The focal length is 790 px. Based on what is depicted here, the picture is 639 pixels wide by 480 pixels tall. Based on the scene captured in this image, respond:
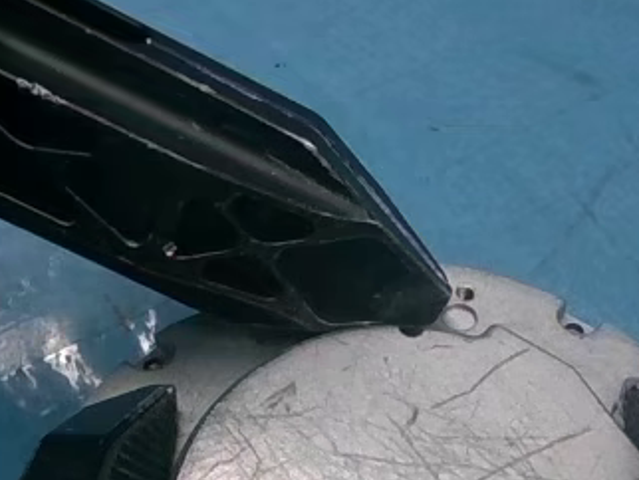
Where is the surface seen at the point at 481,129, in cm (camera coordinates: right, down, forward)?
(4.3, -2.9, 21.4)

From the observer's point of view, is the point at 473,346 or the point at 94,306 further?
the point at 94,306

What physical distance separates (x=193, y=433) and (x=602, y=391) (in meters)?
0.06

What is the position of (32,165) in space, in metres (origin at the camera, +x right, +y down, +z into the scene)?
(-0.035, -0.009, 0.098)

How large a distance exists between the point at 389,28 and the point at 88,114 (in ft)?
0.56

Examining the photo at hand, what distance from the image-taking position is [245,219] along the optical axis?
0.330 feet

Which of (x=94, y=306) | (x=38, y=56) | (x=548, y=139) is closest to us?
(x=38, y=56)

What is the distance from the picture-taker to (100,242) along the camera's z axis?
4.00 inches

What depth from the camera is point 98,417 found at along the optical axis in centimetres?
8.6

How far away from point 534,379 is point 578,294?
0.246 ft

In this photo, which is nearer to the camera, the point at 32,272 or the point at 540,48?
the point at 32,272

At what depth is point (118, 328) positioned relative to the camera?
159 millimetres

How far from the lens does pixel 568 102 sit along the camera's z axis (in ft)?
0.73

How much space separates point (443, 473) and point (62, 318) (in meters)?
0.10

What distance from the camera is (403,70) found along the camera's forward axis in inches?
9.18

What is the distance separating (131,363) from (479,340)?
49 millimetres

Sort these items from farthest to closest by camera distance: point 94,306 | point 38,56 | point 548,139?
point 548,139 > point 94,306 > point 38,56

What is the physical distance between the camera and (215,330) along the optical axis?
0.374ft

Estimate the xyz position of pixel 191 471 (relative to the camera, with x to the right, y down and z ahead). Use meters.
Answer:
(-0.015, 0.027, 0.090)

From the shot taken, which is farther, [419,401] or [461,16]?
[461,16]

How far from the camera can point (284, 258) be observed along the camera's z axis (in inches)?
4.10

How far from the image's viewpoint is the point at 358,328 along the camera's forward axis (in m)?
0.11

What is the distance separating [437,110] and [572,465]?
0.14m
